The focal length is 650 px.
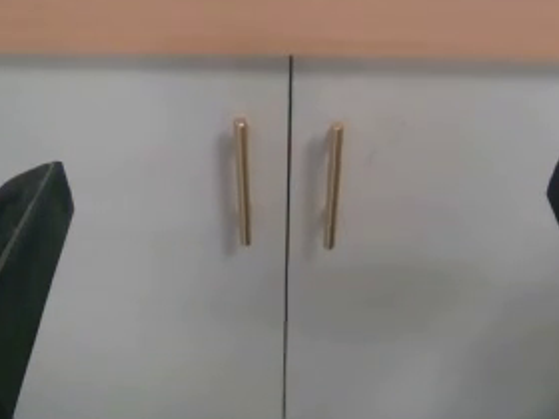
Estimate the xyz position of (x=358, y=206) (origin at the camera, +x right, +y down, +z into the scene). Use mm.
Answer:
(76, -2, 639)

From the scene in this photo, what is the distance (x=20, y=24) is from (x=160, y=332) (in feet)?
1.357

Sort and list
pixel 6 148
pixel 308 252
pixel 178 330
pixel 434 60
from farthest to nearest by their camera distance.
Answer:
1. pixel 178 330
2. pixel 308 252
3. pixel 6 148
4. pixel 434 60

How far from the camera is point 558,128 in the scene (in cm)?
56.9

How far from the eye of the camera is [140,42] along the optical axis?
1.660 feet

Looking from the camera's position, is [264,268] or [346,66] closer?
[346,66]

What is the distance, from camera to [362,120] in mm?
568

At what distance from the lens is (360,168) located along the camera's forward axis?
0.606 meters

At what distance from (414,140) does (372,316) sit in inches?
10.17

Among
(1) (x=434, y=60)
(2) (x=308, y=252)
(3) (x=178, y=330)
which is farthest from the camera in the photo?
(3) (x=178, y=330)

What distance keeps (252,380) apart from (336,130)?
1.440 feet

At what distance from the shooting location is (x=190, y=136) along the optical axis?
58.3cm

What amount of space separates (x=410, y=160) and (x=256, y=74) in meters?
0.164

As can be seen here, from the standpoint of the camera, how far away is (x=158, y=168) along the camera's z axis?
611 mm

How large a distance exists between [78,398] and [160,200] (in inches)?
16.20

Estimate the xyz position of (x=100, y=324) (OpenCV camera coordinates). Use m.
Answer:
(-0.218, 0.140, 0.784)

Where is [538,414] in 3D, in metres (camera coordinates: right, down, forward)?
(0.357, 0.284, 0.905)

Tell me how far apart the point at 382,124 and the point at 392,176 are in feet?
0.201

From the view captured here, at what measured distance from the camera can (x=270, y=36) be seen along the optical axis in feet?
1.651

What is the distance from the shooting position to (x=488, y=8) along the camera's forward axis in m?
0.550

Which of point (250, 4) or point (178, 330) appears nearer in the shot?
point (250, 4)

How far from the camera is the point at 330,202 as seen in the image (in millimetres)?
599
